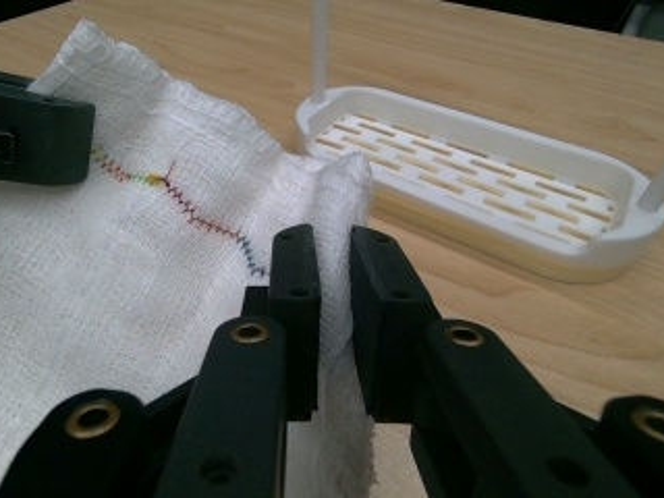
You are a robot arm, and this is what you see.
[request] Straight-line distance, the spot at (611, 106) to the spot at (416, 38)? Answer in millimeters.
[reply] 156 mm
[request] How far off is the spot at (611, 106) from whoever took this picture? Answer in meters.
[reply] 0.30 m
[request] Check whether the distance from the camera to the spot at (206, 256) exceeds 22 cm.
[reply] nope
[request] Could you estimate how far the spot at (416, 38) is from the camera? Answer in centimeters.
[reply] 38 cm
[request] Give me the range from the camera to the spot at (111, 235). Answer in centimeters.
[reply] 12 cm
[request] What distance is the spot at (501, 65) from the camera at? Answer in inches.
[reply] 14 in
